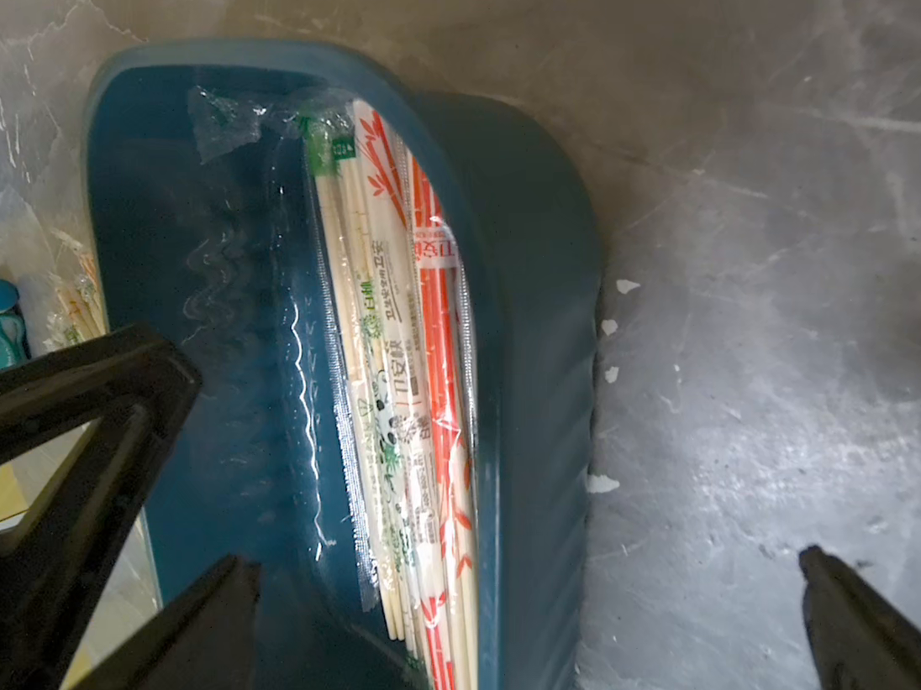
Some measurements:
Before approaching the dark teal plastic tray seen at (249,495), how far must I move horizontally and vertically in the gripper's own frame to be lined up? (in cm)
left by 11.1 cm, down by 10.2 cm
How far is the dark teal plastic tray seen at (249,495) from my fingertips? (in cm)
18.6 cm
